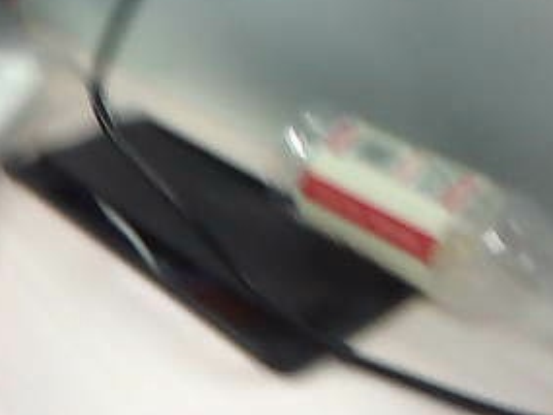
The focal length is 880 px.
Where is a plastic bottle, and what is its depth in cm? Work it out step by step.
Location: (468, 241)
Edges: (437, 299), (500, 188)
Apparent span = sqrt((500 - 437)^2 + (299 - 188)^2) = 128 px
Real span ≈ 6.1 cm
Depth = focal length * real span / apparent span = 880 * 6.1 / 128 = 41.9 cm
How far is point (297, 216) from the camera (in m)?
0.505
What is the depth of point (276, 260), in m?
0.470
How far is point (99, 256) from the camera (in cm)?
49.8
